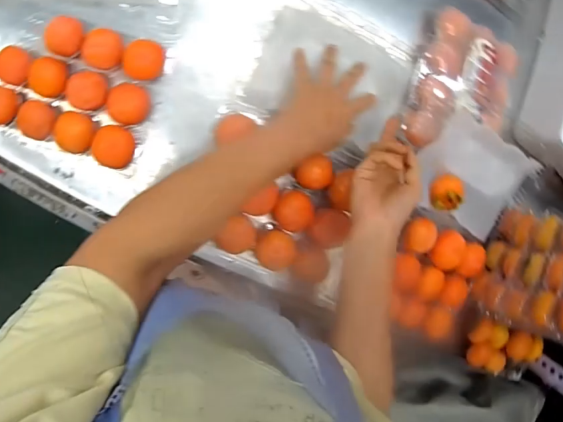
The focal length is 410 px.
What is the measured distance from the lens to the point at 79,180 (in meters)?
0.458

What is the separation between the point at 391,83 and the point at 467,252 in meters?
0.266

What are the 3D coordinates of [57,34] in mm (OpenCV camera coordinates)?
(-262, -203, 399)

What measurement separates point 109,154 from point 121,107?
0.056 metres

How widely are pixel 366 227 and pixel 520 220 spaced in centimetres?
31.3

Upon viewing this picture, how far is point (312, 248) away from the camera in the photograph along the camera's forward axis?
53.5 centimetres

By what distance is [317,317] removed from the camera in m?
0.502

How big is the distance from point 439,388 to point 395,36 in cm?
84.9

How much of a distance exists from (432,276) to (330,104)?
0.969 feet

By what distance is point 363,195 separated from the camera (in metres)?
0.434

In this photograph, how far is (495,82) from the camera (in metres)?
0.515

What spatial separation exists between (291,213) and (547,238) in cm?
36.8

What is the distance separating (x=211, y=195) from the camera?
1.065 ft

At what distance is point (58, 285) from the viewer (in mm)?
236

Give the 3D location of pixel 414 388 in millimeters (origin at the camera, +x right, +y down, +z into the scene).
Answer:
(349, 459, 948)

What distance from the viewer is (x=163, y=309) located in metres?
0.270

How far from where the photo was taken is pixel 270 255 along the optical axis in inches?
20.12

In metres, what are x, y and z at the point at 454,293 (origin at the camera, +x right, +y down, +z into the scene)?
(0.262, 0.131, 0.578)
